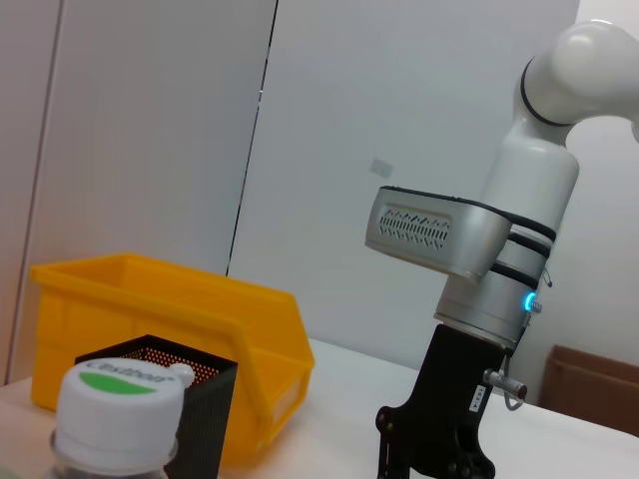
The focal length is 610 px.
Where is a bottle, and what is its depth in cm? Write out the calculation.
Location: (118, 403)
Edge pixels: (57, 415), (177, 428)
Size in pixels = √((177 - 57)² + (428 - 415)²) = 121 px
True size ≈ 3.0 cm
Depth = focal length × true size / size in pixels = 610 × 3.0 / 121 = 15.1 cm
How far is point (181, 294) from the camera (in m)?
0.60
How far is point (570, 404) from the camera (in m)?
2.40
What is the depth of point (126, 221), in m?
0.66
